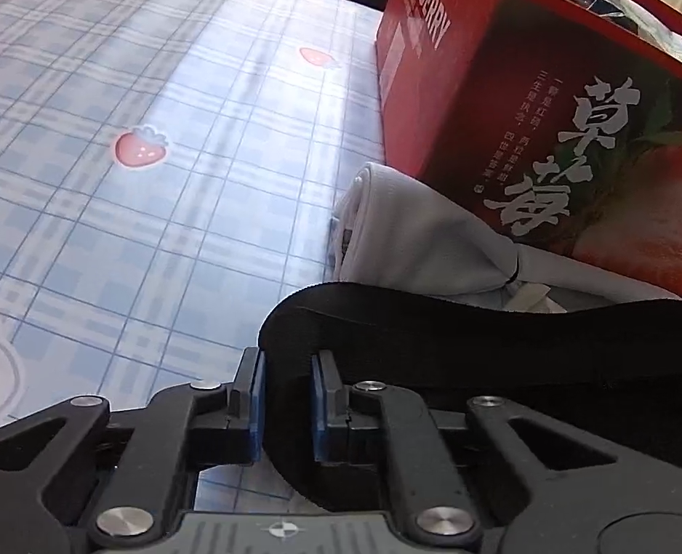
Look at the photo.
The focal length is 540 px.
The scene depth at the black fabric eye mask near (506, 359) is 175 mm.
The direct distance between the spot at (421, 161) and the glossy checked tablecloth near (41, 177) works out to 163 mm.
The direct distance between the spot at (621, 97) and the spot at (591, 19) works out to 37 mm.
The spot at (53, 181) and the black fabric eye mask near (506, 359) are 193 mm apart.
The distance between the camera and the glossy checked tablecloth near (41, 177) comes out to 205 mm.
In the real scene, the spot at (424, 195) and the spot at (14, 487) are separated by 178 mm, point to point.
The scene depth at the spot at (621, 97) is 187 mm.
